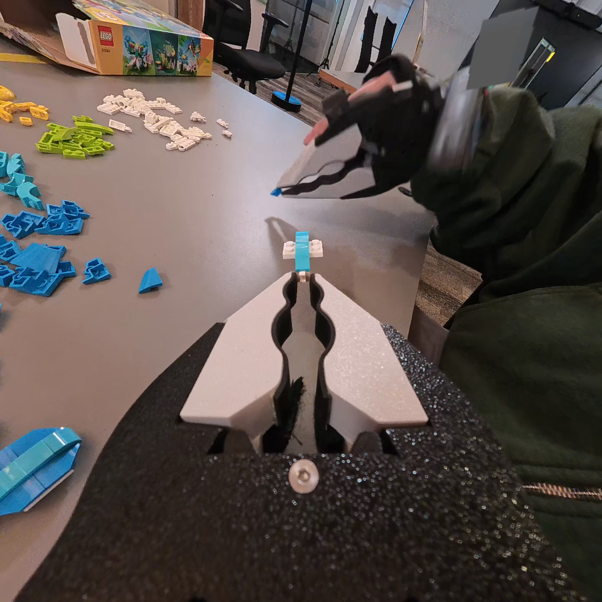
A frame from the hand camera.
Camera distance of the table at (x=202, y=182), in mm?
287 mm

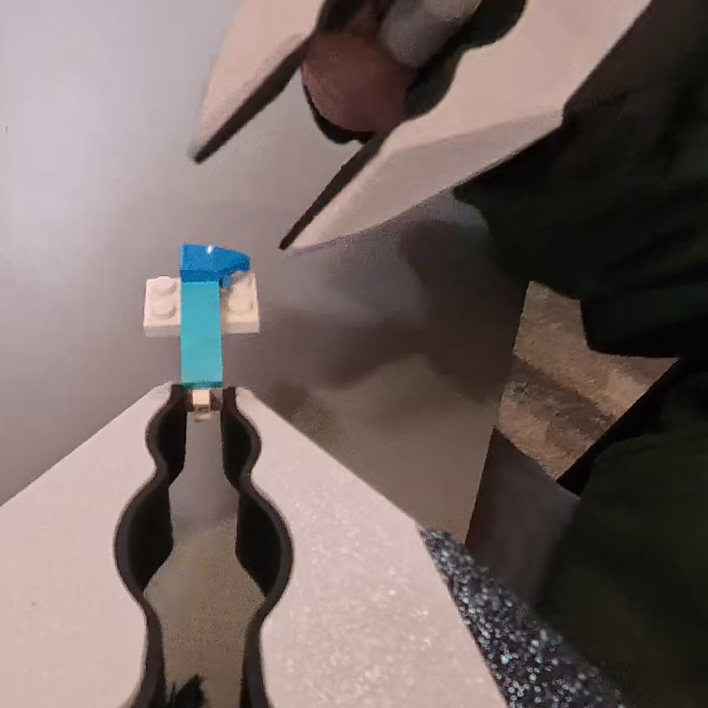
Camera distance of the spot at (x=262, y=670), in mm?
71 mm

